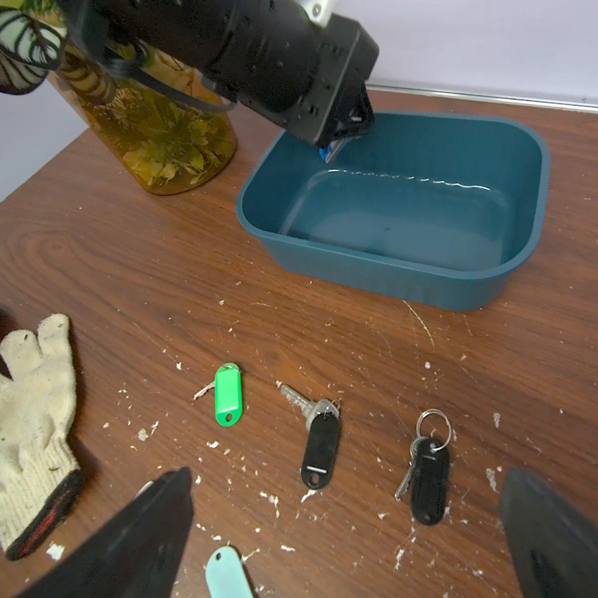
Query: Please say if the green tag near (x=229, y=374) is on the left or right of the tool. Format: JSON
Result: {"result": "left"}
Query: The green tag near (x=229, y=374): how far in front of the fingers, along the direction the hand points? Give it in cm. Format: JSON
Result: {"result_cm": 17.1}
